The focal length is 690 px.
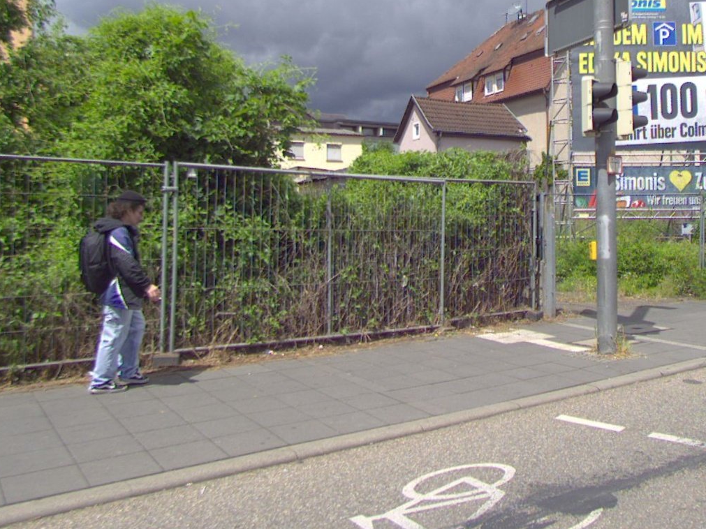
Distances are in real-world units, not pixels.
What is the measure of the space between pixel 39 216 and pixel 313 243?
294 cm

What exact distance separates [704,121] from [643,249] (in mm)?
4446

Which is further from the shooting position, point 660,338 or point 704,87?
point 704,87

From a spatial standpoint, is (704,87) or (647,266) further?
(704,87)

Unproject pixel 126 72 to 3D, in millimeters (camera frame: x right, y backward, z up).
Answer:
(-2412, -7646, 1991)

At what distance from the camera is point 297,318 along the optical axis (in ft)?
26.1

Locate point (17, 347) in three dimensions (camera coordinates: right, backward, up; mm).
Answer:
(-2939, -6559, -695)

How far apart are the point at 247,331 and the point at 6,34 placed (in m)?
5.18

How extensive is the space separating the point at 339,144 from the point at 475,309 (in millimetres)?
45397

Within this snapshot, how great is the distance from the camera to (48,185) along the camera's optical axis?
26.7 feet

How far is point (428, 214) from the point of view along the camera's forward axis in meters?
8.88

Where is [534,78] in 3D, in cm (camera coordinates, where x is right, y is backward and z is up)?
(980, -3604, 964)

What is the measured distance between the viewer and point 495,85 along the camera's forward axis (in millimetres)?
39358

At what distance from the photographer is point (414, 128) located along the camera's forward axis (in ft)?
98.1

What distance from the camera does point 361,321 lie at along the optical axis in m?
8.44

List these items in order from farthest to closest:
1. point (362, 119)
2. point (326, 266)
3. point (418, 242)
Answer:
1. point (362, 119)
2. point (418, 242)
3. point (326, 266)

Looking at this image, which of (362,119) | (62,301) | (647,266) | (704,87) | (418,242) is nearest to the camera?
(62,301)

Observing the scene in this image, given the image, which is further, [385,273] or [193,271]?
[385,273]

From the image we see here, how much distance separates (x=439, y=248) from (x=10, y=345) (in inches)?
191

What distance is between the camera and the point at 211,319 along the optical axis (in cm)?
752

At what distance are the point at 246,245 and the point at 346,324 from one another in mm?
1466

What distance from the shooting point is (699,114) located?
1619cm

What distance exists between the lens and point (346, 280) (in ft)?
26.9
